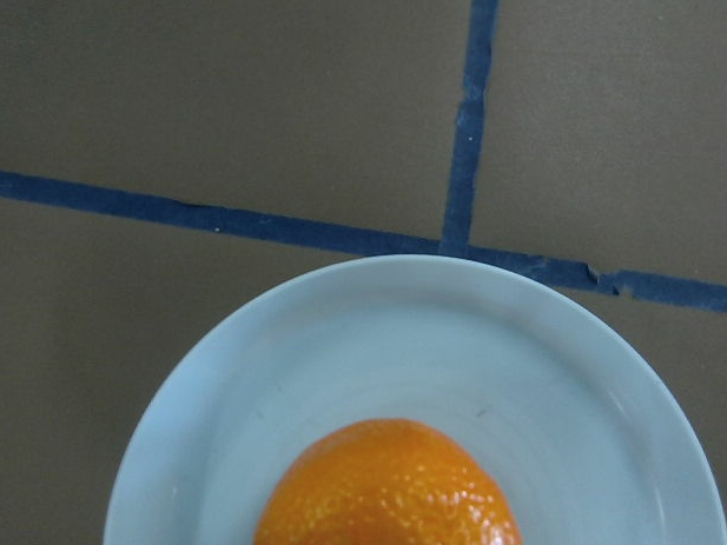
what is distance of the plate near (455, 333) to the camera
Roughly is fine. Tell me briefly. Answer: I'd say 18 cm.
How far from the camera would you say the surface at (397, 531) is? Roughly is fine. Tell me briefly. Answer: Estimated at 14 cm.
State how much farther from the camera the surface at (63, 59) is than the orange near (390, 492). Roughly is fine. Tell me briefly. Answer: Approximately 6 cm.
Is the surface at (242, 417) nearer than 9 cm to the camera or not? Answer: no
I'd like the distance from the camera to the surface at (145, 360). Roughly is fine. Tell me briefly. Answer: The depth is 19 cm.
Estimate the distance between the camera and the surface at (544, 437). Roughly is fine. Tell me briefly. Answer: Estimated at 18 cm.
What's the distance from my viewpoint to the surface at (220, 539)? Roughly is fine. Tell me briefly. Answer: 18 cm, roughly.
